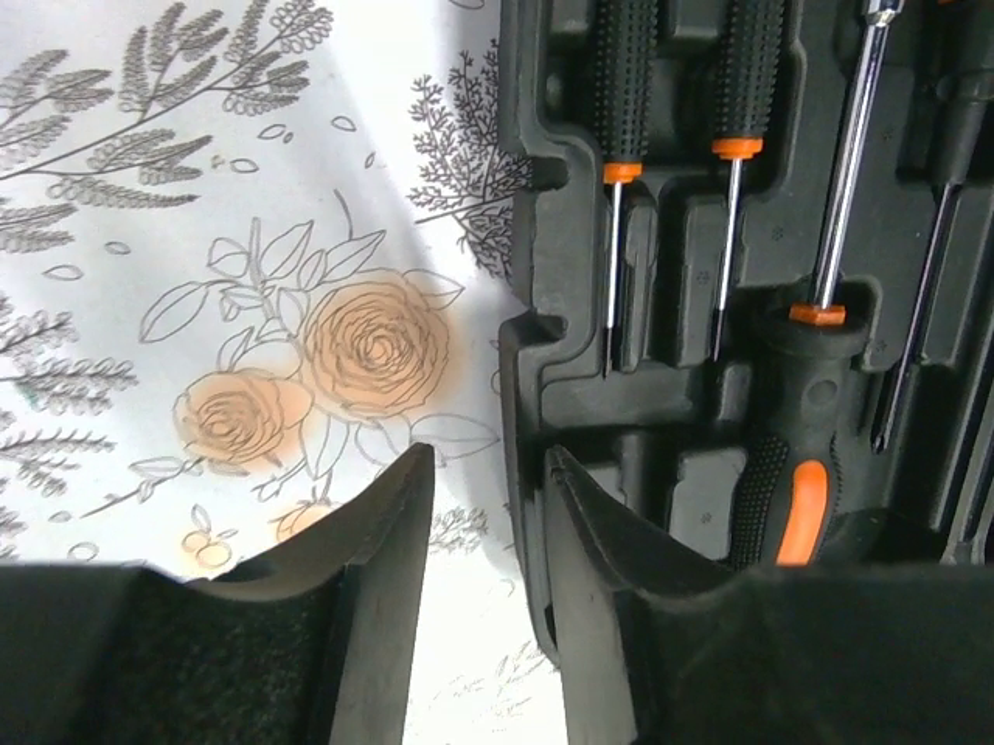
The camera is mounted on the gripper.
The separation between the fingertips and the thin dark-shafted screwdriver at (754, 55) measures 0.109 meters.
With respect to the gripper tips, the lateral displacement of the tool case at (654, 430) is 0.048 meters to the right.
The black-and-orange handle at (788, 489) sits 0.086 meters from the gripper's fingertips.
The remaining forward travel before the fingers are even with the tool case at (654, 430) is 0.018 meters.
